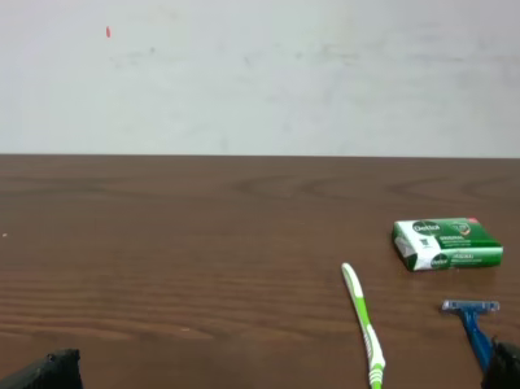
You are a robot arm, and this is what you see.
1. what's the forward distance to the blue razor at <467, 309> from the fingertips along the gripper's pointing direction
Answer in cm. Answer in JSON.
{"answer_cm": 20.2}
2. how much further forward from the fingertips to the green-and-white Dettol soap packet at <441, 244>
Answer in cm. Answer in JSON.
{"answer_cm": 26.4}
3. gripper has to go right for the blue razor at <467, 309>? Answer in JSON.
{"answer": true}
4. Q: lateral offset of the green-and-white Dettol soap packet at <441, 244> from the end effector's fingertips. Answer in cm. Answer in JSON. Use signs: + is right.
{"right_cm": 15.1}
